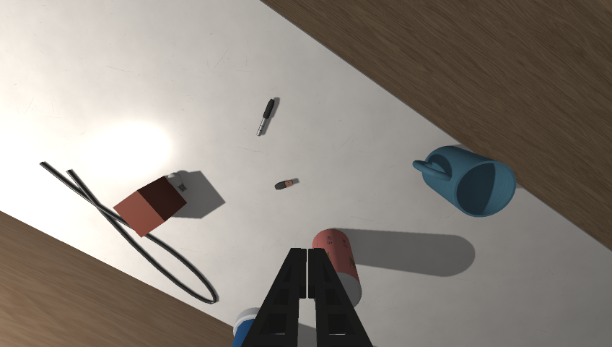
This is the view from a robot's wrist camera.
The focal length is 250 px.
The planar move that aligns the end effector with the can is 0.047 m to the right and 0.163 m down.
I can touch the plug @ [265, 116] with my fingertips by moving 0.063 m to the left, 0.026 m up and 0.301 m forward.
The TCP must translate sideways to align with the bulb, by 0.208 m to the left.
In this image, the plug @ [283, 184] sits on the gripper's left.
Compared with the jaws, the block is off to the left.
